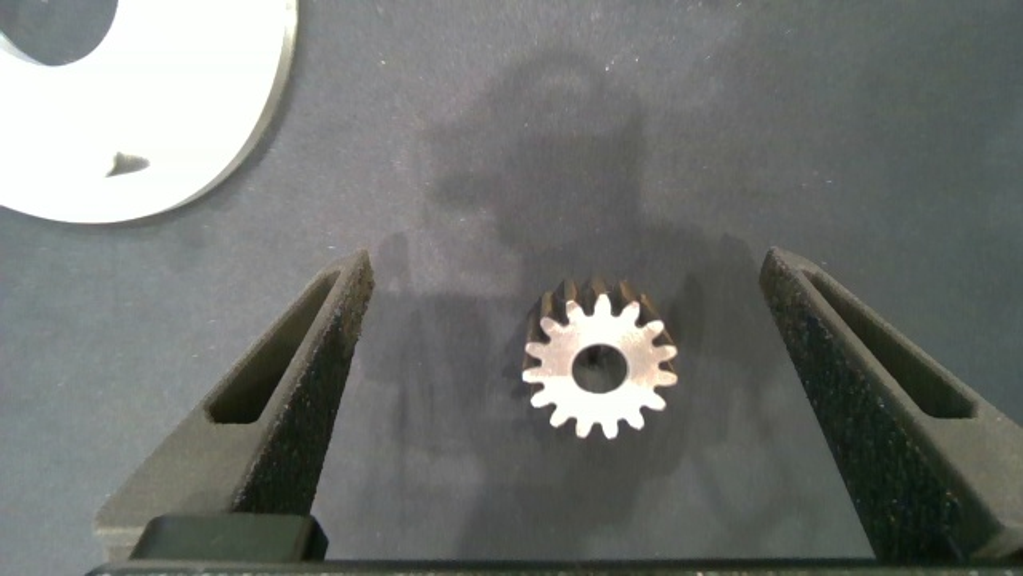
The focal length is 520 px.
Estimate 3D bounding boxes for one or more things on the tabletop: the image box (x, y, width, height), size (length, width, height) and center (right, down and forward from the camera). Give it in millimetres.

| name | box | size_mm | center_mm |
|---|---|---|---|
| small metal gear | [523, 280, 155, 158] | [41, 40, 25] | [24, 18, 151] |

